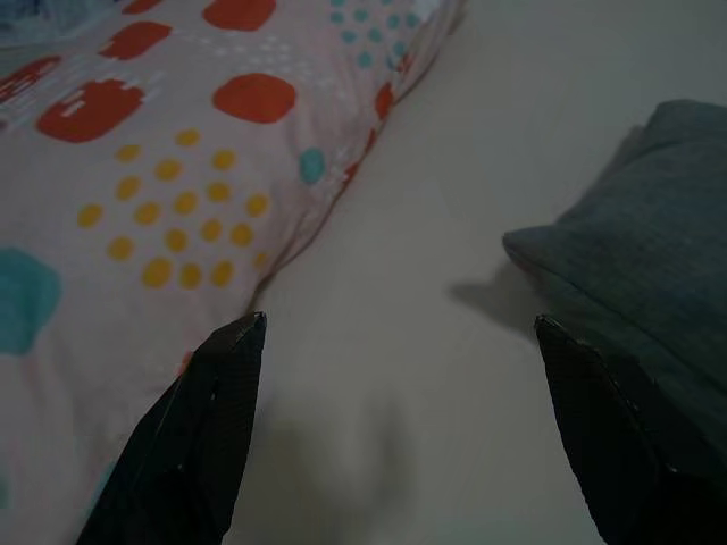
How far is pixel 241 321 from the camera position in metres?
0.11

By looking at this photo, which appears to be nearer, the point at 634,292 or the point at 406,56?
the point at 634,292

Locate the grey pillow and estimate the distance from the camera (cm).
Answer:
(649,284), 22.3 cm

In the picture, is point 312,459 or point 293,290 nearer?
point 312,459

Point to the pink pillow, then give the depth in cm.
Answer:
(147, 204), 26.9 cm

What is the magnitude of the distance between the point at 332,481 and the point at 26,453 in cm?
15.8

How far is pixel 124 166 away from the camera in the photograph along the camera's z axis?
27.6cm

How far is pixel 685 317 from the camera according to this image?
21.6 cm

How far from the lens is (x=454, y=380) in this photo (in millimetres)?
309

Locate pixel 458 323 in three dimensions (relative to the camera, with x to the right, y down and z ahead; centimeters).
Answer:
(7.0, 3.9, 33.4)

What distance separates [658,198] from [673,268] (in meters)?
0.05

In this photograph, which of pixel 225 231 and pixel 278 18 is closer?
pixel 225 231

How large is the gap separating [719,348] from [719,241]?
0.05m

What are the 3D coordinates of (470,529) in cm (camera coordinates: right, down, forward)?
(6.2, 14.8, 26.1)

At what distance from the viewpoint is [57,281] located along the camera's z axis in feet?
0.80

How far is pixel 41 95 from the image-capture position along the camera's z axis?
0.32 m

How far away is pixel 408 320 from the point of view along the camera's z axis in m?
0.34

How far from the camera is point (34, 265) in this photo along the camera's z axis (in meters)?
0.24

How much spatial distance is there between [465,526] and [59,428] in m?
0.22
